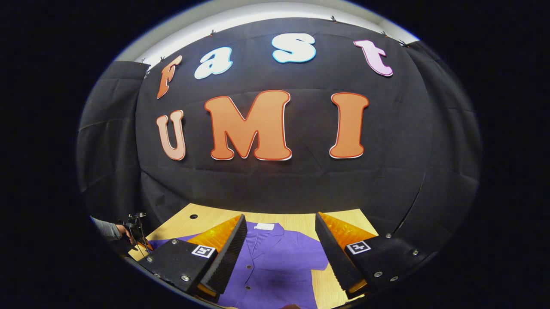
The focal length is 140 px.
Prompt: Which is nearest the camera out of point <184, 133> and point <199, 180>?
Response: point <184, 133>

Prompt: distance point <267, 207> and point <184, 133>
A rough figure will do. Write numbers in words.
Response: six hundred seventeen millimetres

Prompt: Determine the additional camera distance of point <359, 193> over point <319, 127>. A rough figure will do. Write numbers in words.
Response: one hundred twelve millimetres

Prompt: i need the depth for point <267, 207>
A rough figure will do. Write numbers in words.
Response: six hundred ninety-six millimetres

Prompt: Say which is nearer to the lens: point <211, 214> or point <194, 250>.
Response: point <194, 250>

